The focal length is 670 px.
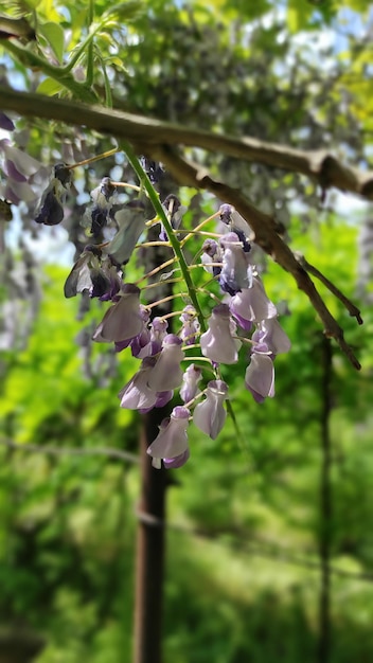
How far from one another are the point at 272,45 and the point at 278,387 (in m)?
0.64

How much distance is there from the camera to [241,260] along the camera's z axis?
32cm

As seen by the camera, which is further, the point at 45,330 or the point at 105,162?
the point at 45,330

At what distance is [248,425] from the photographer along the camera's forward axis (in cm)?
108

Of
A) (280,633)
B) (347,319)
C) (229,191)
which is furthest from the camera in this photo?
(280,633)

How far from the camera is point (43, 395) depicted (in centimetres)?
152

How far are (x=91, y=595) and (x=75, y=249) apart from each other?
1.89 meters

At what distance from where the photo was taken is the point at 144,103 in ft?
3.31

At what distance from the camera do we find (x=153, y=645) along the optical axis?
3.60 feet

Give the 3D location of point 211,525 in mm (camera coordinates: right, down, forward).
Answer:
(75, 584, 2016)

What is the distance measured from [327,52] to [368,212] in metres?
0.41

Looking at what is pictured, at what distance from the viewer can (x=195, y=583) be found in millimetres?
1966

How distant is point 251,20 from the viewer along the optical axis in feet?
4.00

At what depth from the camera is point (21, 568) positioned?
2.23 metres

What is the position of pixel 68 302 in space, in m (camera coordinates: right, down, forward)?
(-0.26, -0.06, 1.49)

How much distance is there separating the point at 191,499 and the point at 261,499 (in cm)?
27

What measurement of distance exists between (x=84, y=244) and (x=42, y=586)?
197 cm

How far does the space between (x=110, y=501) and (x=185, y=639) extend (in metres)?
0.45

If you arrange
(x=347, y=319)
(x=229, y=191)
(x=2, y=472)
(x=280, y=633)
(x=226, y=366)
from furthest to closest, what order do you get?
(x=2, y=472)
(x=280, y=633)
(x=347, y=319)
(x=226, y=366)
(x=229, y=191)

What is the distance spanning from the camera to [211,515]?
2.00 m

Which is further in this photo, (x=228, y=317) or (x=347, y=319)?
(x=347, y=319)

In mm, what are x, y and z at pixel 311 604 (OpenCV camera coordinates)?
(339, 742, 1827)

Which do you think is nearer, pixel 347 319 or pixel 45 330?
pixel 347 319
